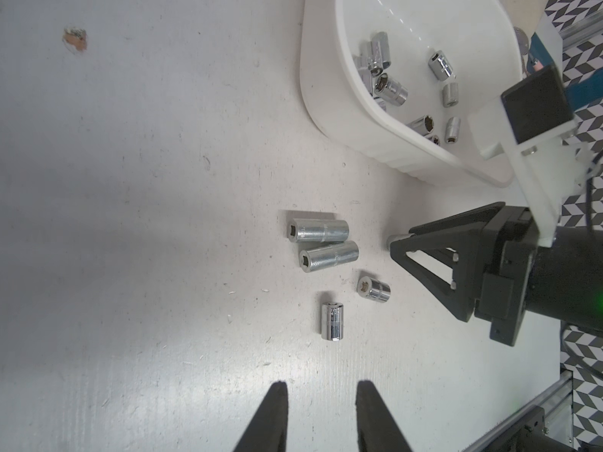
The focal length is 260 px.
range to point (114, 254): 13.9 centimetres
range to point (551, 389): 49.2 centimetres
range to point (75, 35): 13.7 centimetres
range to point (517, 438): 37.0 centimetres
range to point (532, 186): 15.8 centimetres
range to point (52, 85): 13.1 centimetres
